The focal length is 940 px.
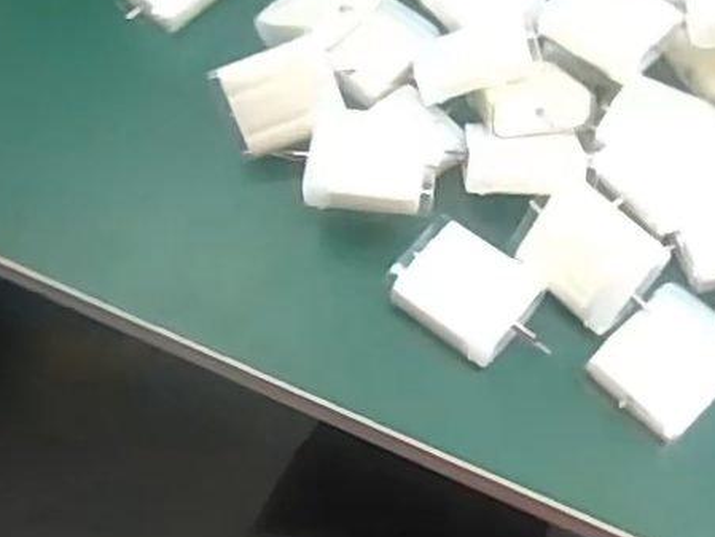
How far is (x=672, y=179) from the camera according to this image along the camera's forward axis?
38.4 centimetres

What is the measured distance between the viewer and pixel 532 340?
362 millimetres

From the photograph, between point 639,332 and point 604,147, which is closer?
point 639,332

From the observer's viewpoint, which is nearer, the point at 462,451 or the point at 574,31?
the point at 462,451

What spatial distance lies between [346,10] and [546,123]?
4.04 inches

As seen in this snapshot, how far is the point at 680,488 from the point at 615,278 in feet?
0.264

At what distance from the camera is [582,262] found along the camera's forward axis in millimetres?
368

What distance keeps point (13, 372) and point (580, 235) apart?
1.008m

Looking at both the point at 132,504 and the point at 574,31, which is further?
the point at 132,504

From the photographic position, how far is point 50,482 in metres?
1.301

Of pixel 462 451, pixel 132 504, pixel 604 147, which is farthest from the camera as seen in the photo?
pixel 132 504

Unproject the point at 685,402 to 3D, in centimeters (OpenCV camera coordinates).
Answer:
(11.8, 4.8, 34.9)

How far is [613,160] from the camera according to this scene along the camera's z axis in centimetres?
39.6

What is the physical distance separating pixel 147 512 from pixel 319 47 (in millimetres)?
1128

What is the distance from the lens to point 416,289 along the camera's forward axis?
0.367 metres

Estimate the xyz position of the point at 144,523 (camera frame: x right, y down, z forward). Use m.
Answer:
(-0.320, 0.380, 1.384)

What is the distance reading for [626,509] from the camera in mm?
349

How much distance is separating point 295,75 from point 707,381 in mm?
203

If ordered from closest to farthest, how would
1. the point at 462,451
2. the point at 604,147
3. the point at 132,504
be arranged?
the point at 462,451 < the point at 604,147 < the point at 132,504

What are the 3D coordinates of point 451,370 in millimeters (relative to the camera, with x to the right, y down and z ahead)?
(36, 40, 368)

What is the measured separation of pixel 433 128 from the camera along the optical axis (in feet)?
1.315

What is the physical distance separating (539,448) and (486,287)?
0.208 ft

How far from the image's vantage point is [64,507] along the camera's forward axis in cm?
132.1
